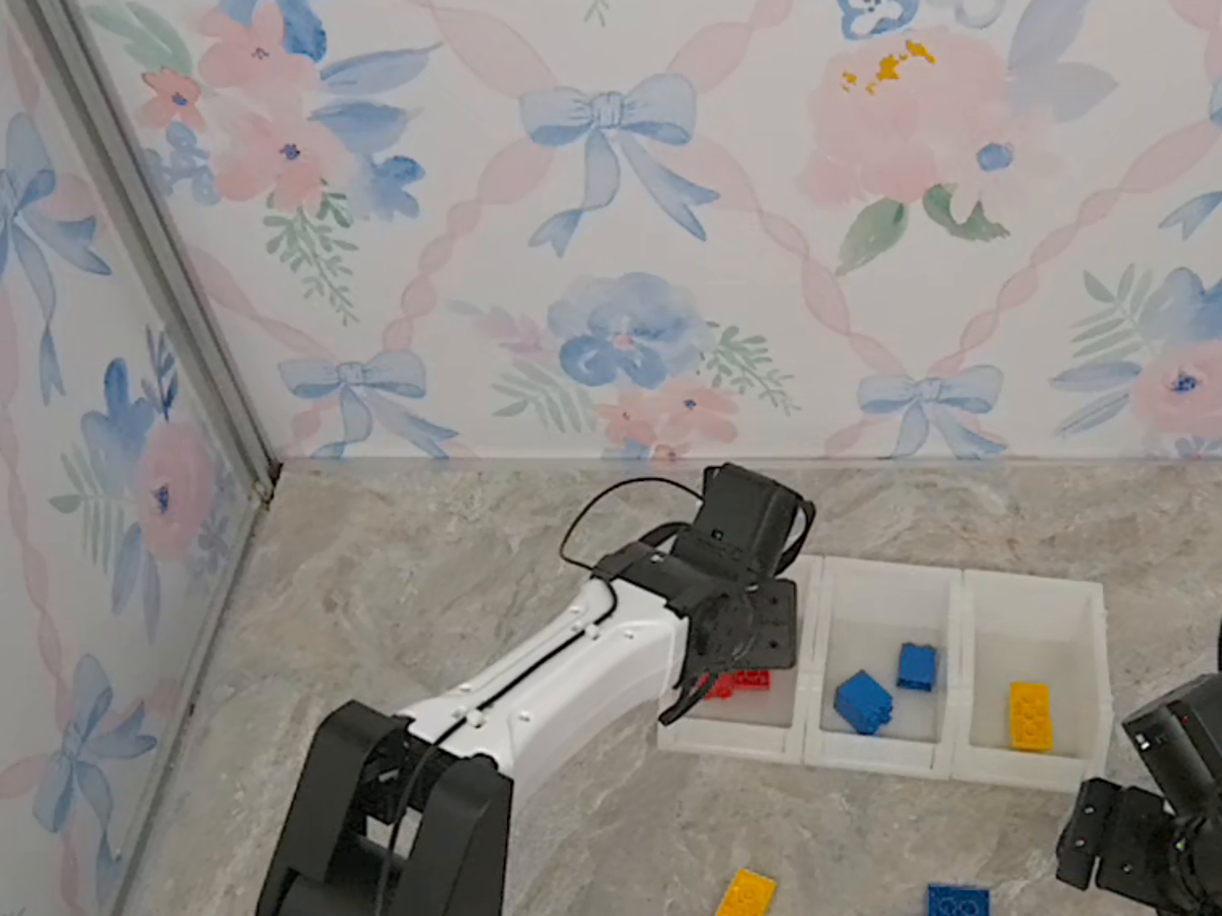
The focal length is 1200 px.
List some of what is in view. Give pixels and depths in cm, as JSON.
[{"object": "blue flat lego brick", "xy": [952, 911], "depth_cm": 91.4}, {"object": "yellow curved lego brick", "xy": [1032, 710], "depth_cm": 102.7}, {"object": "white middle plastic bin", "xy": [887, 638], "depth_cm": 108.8}, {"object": "yellow lego brick", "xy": [741, 915], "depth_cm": 91.1}]
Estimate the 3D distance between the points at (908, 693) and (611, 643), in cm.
47.6
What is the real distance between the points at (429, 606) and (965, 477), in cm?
54.7
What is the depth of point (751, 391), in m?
1.202
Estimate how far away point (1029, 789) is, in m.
0.995
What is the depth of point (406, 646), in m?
1.096
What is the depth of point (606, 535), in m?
1.179
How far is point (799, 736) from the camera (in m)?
0.976
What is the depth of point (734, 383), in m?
1.194
